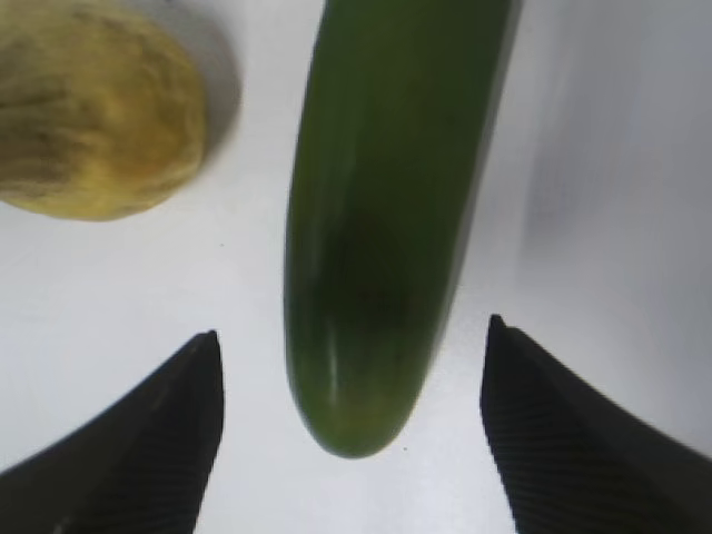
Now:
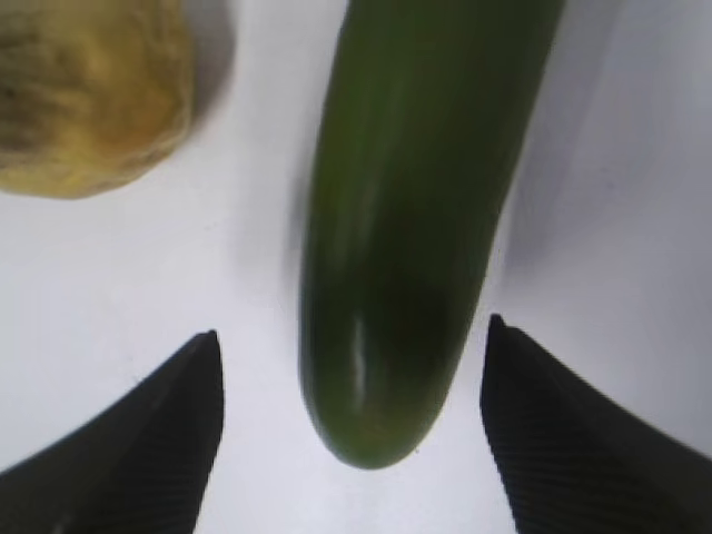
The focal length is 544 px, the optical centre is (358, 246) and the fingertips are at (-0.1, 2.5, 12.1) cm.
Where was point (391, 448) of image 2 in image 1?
[369, 439]
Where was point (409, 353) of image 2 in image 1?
[373, 348]
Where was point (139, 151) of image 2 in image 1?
[153, 179]
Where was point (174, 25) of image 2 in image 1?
[181, 75]
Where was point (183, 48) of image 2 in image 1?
[190, 95]
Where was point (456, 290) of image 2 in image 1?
[420, 293]
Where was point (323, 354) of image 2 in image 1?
[300, 352]
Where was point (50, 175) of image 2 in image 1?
[80, 200]
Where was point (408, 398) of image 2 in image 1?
[380, 392]
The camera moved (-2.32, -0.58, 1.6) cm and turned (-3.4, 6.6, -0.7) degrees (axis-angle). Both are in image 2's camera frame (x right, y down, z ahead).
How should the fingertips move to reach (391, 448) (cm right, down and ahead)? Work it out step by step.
Match in image 1: (369, 439)
Lens distortion: small
Corrected for the turn = (369, 439) rotated by (3.4, -6.6, 0.7) degrees = (304, 404)
Shift in x = 304 − 391 = -87 px
Pixels from centre = 304 − 358 = -54 px
Depth = (focal length × move right − pixels from centre × move ahead) ÷ shift = (544 × (-2.32) − (-54) × 1.6) ÷ (-87) = (-1262.08 − (-86.4)) ÷ (-87) = -1175.68 ÷ (-87) = 13.5 cm
Right of the camera = (x − centre x) × depth ÷ focal length = (391 − 358) × 13.5 ÷ 544 = 0.8 cm
Down from the camera = (y − centre y) × depth ÷ focal length = (448 − 246) × 13.5 ÷ 544 = 5.0 cm
Offset = (right, down, depth) − fingertips = (0.8, 5.0, 13.5) − (-0.1, 2.5, 12.1) = (0.9, 2.5, 1.4) cm
Would closing now pinch that exact spot? no
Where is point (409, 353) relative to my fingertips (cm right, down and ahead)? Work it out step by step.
Match in image 1: (373, 348)
Lens distortion: small
Corrected for the turn = (373, 348) rotated by (3.4, -6.6, 0.7) degrees = (309, 315)
Shift in x = 309 − 409 = -100 px
Pixels from centre = 309 − 358 = -49 px
Depth = (focal length × move right − pixels from centre × move ahead) ÷ shift = (544 × (-2.32) − (-49) × 1.6) ÷ (-100) = (-1262.08 − (-78.4)) ÷ (-100) = -1183.68 ÷ (-100) = 11.8 cm
Right of the camera = (x − centre x) × depth ÷ focal length = (409 − 358) × 11.8 ÷ 544 = 1.1 cm
Down from the camera = (y − centre y) × depth ÷ focal length = (353 − 246) × 11.8 ÷ 544 = 2.3 cm
Offset = (right, down, depth) − fingertips = (1.1, 2.3, 11.8) − (-0.1, 2.5, 12.1) = (1.2, -0.2, -0.3) cm
Would closing now pinch that exact spot? yes
